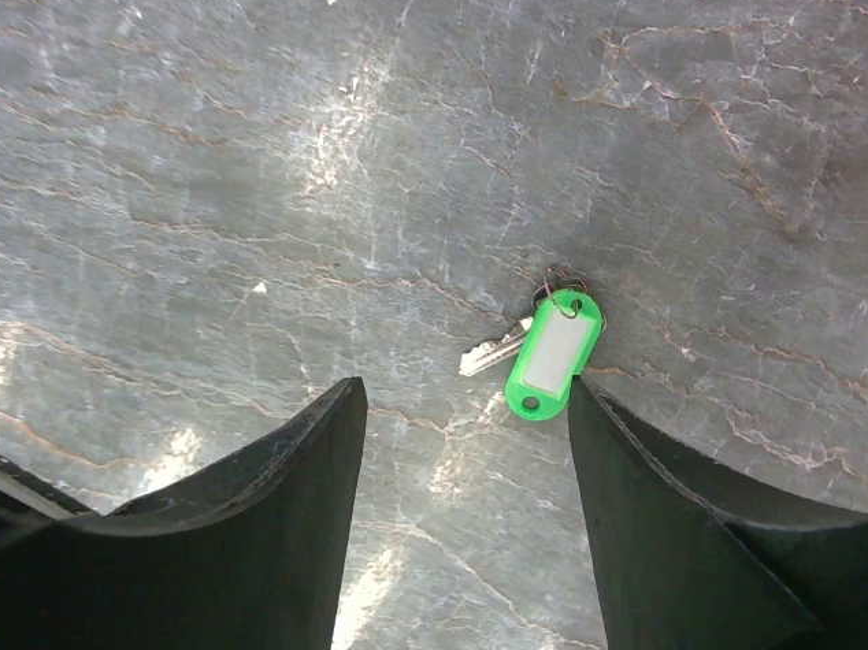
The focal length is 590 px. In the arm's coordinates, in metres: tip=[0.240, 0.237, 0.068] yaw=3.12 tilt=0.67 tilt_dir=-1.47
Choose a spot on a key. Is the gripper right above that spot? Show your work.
Key: at (490, 352)
Going straight down, the gripper lands at: (483, 337)
Gap right in the picture ~ 0.003 m
Gap up in the picture ~ -0.005 m
Picture right, in the arm's axes = (cos(yaw), sin(yaw)) = (cos(3.12), sin(3.12)) = (-1.000, 0.022)
Picture up, in the arm's axes = (-sin(yaw), cos(yaw)) = (-0.022, -1.000)
Move = gap right * picture right + gap up * picture up = 0.003 * (-1.000, 0.022) + (-0.005) * (-0.022, -1.000) = (-0.003, 0.005) m
New position = tip + move = (0.240, 0.237) + (-0.003, 0.005) = (0.237, 0.242) m
Length of the move = sqrt((-0.003)**2 + 0.005**2) = 0.006 m
Lined up (within 0.02 m)? 0.006 < 0.02, so yes
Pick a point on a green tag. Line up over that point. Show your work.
Green tag: at (567, 329)
Going straight down, the gripper lands at: (483, 337)
Gap right in the picture ~ 0.028 m
Gap up in the picture ~ 0.004 m
Picture right, in the arm's axes = (cos(yaw), sin(yaw)) = (cos(3.12), sin(3.12)) = (-1.000, 0.022)
Picture up, in the arm's axes = (-sin(yaw), cos(yaw)) = (-0.022, -1.000)
Move = gap right * picture right + gap up * picture up = 0.028 * (-1.000, 0.022) + 0.004 * (-0.022, -1.000) = (-0.028, -0.003) m
New position = tip + move = (0.240, 0.237) + (-0.028, -0.003) = (0.212, 0.234) m
Length of the move = sqrt((-0.028)**2 + (-0.003)**2) = 0.028 m
Lined up before the move (within 0.02 m)? 0.028 >= 0.02, so no
